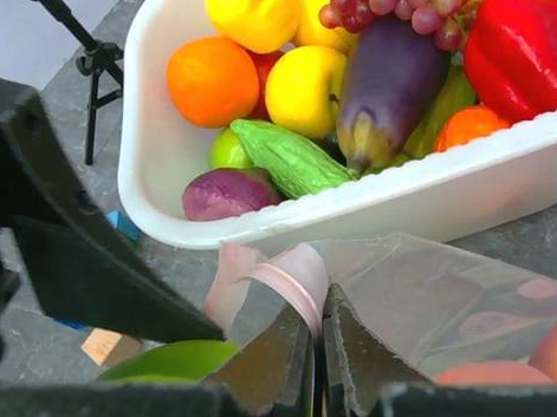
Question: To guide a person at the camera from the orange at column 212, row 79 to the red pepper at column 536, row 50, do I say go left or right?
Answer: right

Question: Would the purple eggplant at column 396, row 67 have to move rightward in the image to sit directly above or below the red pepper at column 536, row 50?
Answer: yes

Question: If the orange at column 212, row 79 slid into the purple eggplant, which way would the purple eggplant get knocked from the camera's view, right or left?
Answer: right

